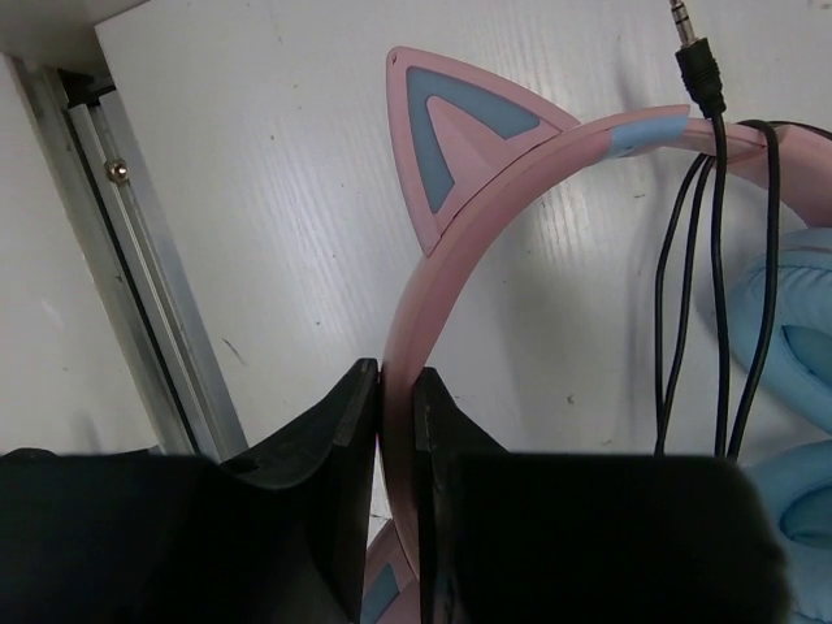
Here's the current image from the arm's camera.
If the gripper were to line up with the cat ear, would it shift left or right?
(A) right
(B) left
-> (A) right
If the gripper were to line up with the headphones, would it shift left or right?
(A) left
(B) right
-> (B) right
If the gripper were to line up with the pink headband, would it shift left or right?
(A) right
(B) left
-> (A) right
